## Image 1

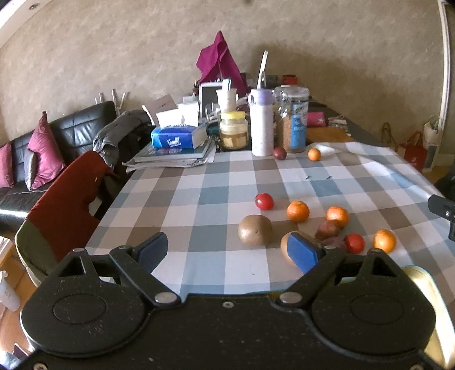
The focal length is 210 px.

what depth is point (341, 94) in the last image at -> 154.3 centimeters.
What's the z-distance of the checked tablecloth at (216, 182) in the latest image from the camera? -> 52.2 centimeters.
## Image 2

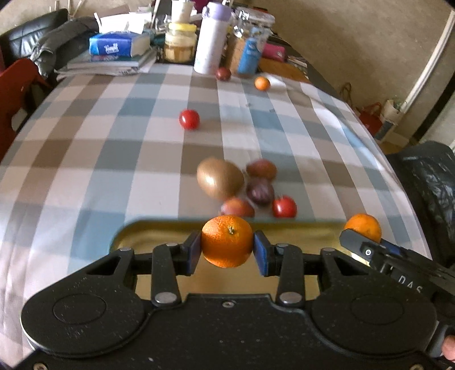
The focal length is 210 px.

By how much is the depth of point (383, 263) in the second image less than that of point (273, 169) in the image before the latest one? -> 42.1 centimeters.
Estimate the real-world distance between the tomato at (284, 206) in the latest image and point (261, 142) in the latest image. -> 15.6 centimeters.
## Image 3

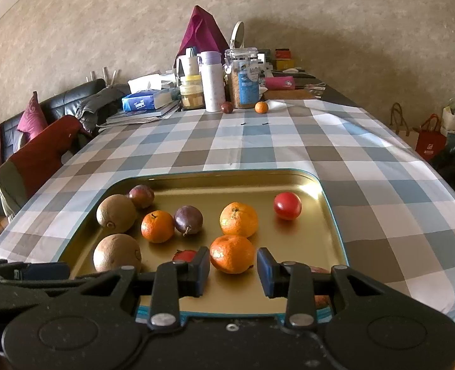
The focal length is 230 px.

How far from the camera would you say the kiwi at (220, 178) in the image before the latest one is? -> 24.6 centimeters.
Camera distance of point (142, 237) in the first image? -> 37.7 centimeters.
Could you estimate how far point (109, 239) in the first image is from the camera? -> 37.4 centimeters.
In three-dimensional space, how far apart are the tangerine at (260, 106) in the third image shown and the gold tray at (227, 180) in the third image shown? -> 38.8 centimeters.
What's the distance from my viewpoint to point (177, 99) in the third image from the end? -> 163.5 centimeters.
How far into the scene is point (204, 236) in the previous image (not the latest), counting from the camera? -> 13.4 centimeters.
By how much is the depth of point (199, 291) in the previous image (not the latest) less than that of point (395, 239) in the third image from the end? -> 6.4 centimeters.
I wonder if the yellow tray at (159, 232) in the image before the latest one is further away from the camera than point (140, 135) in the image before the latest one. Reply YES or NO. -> NO.
